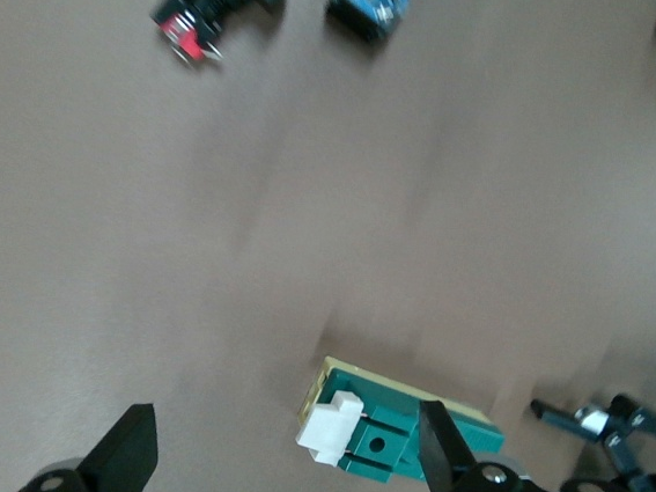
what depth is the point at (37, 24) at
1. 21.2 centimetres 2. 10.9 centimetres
1
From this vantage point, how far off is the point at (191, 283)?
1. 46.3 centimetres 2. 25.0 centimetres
2
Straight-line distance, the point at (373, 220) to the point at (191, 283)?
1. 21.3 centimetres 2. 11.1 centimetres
2
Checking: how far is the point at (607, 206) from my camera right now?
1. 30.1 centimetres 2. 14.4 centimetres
1
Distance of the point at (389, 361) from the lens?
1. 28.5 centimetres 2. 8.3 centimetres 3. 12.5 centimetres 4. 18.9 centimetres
1
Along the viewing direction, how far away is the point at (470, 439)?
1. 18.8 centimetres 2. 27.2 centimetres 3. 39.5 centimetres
2
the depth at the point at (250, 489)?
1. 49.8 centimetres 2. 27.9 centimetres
2
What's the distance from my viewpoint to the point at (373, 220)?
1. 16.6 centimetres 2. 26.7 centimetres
2
